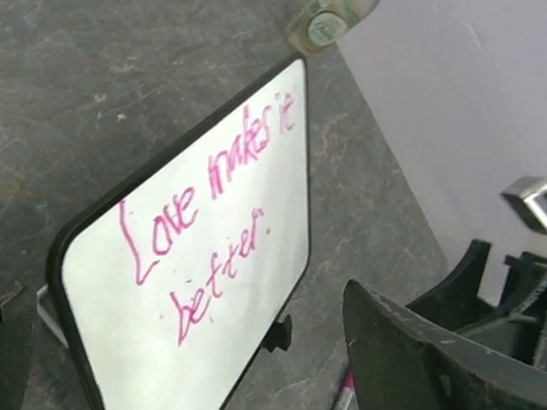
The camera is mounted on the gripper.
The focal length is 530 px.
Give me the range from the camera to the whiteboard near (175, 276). approx. 29.4 centimeters
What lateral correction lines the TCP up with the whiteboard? left 0.9 centimeters
